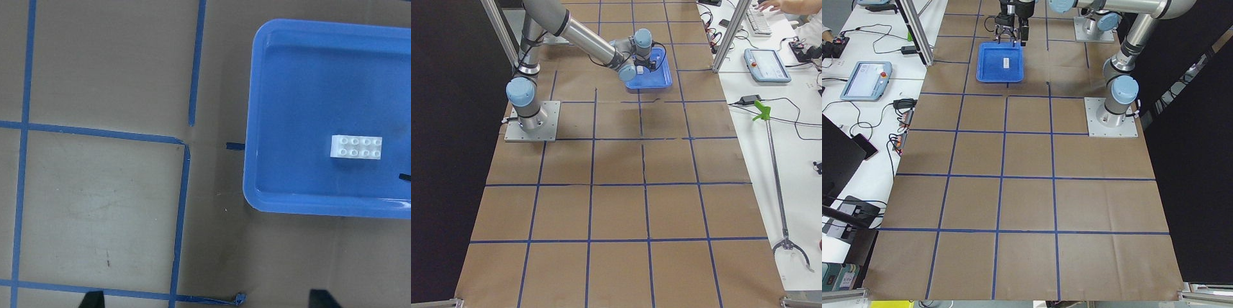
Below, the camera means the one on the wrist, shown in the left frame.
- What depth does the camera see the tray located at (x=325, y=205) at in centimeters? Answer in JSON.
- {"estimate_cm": 48.0}
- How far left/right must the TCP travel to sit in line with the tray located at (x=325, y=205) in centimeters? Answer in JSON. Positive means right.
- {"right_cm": 19.0}
